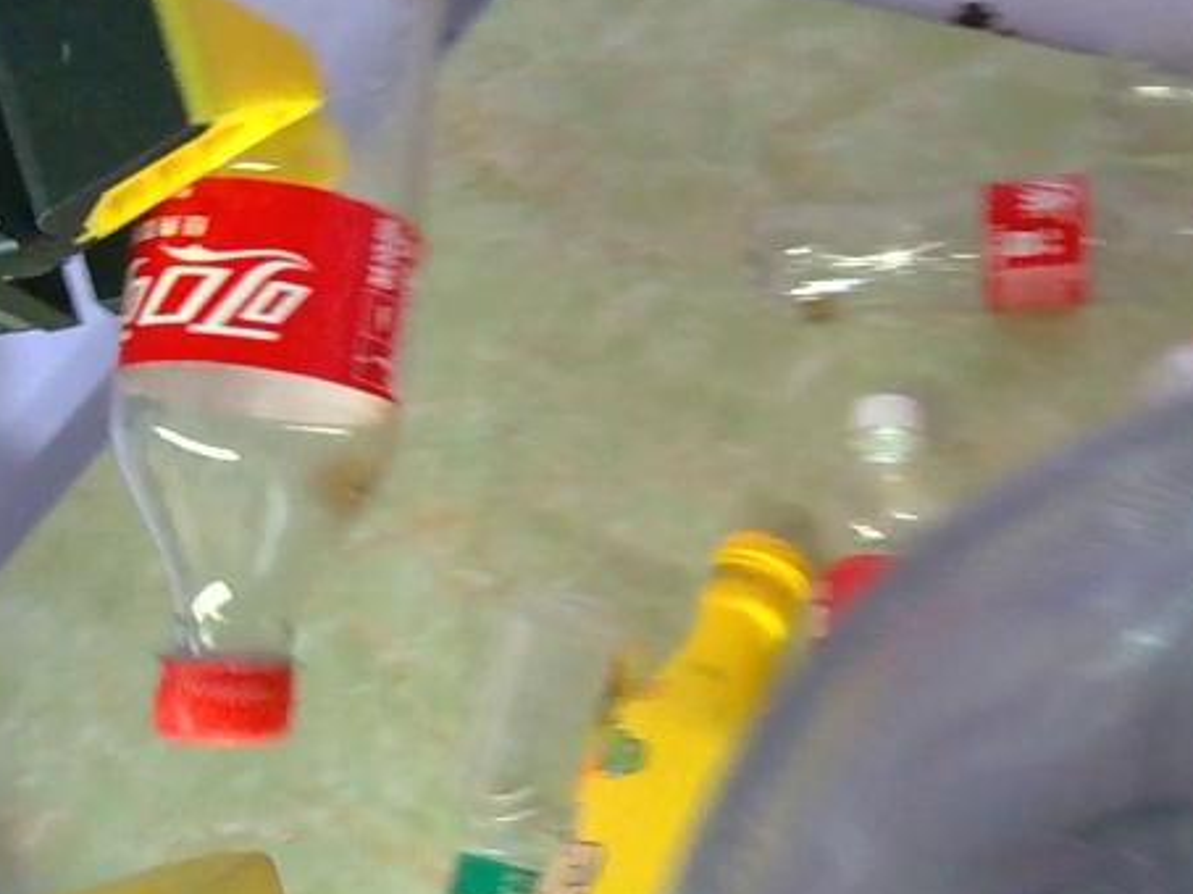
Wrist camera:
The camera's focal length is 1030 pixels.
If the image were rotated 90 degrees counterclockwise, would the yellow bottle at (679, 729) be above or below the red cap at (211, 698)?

above

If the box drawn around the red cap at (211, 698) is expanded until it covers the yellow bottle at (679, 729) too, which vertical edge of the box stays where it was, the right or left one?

left

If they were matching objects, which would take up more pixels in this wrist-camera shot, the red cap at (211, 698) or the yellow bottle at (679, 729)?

the red cap

